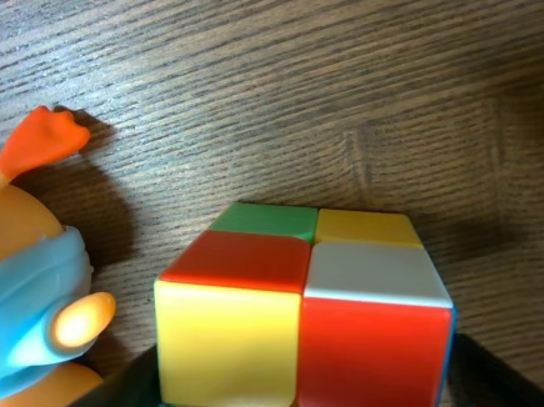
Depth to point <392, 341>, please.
2.5 inches

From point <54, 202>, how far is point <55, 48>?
1.7 inches

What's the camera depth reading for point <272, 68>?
4.2 inches

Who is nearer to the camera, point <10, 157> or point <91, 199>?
Point <10, 157>

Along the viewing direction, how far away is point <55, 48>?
4.4 inches

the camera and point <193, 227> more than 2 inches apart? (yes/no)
Yes

